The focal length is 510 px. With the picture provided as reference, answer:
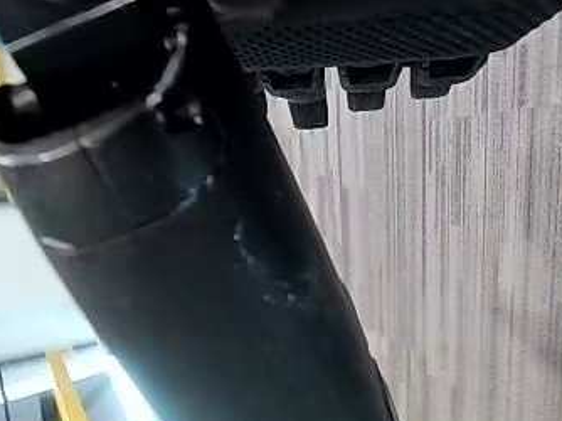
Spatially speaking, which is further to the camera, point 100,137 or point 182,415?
point 182,415

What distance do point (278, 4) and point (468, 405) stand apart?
36.75 inches

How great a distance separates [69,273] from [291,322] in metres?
0.03

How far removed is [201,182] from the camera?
66mm

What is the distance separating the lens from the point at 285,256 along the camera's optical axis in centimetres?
7.4

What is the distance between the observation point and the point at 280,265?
74 millimetres

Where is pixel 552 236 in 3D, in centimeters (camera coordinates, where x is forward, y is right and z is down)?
(70.9, 38.9, 3.6)

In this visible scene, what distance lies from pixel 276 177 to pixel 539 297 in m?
0.77

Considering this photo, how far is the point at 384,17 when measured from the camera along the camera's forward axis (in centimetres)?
7.3

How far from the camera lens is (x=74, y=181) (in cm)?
6.3

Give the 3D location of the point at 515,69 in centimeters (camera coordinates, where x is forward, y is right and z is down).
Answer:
(74.8, 34.6, -20.9)

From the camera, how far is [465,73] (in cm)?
12.1

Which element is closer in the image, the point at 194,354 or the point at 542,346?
the point at 194,354

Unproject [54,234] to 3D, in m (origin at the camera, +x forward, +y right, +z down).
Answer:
(0.067, -0.029, 0.003)

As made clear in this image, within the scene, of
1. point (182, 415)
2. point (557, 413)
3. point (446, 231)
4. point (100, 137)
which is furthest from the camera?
point (446, 231)

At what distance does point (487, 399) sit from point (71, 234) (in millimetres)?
899

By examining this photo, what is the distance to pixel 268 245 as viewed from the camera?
7.2 cm

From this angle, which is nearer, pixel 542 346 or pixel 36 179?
pixel 36 179

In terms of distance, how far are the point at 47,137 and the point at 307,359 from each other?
1.90 inches

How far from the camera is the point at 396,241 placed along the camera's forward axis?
1.00 metres

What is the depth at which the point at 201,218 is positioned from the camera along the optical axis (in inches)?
2.64

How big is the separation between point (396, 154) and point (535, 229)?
1.072ft

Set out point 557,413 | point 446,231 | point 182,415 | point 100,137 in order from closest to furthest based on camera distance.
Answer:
point 100,137 < point 182,415 < point 557,413 < point 446,231
